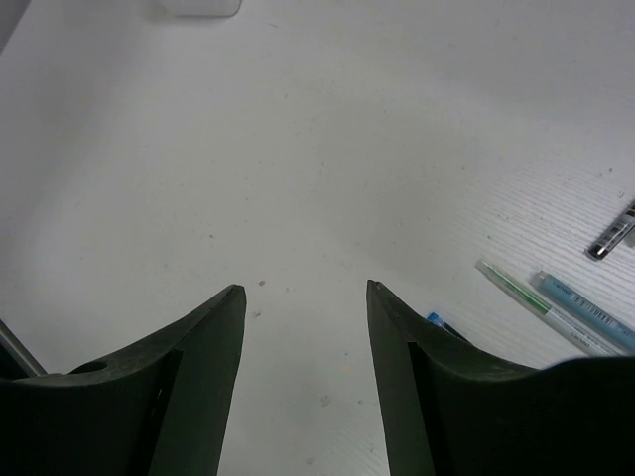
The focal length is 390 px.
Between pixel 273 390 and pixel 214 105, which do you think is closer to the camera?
pixel 273 390

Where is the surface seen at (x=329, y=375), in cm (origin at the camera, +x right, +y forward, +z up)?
(0.8, 30.1, -10.4)

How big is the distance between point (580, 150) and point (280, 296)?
24.8 centimetres

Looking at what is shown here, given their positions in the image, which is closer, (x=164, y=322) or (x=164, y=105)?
(x=164, y=322)

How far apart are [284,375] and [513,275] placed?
188 millimetres

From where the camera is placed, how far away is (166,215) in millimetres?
384

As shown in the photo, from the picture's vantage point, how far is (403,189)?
1.012ft

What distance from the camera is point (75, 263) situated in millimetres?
415

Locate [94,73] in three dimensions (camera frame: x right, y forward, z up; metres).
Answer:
(-0.267, 0.461, 0.199)

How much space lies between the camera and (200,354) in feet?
0.304

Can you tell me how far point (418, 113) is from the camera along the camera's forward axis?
315 mm

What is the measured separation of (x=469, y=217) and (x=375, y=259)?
76 mm

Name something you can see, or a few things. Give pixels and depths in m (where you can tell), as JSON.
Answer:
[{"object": "teal-blue pen", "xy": [586, 310], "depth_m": 0.244}, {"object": "clear green pen", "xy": [523, 297]}]

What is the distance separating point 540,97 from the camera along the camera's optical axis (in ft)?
0.937

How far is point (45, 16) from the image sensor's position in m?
0.516

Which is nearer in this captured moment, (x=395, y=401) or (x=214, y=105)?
(x=395, y=401)

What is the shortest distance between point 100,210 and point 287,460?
12.32 inches

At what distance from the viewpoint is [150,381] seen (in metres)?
0.067
